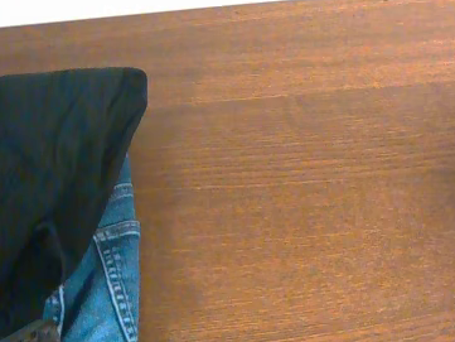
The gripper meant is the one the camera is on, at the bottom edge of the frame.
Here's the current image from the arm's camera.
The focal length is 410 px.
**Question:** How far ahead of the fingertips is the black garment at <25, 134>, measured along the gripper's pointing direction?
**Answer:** 22.6 cm

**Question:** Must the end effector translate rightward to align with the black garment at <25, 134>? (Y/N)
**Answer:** N

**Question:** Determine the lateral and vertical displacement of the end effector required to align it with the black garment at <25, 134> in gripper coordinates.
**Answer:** left 18.0 cm, down 2.3 cm

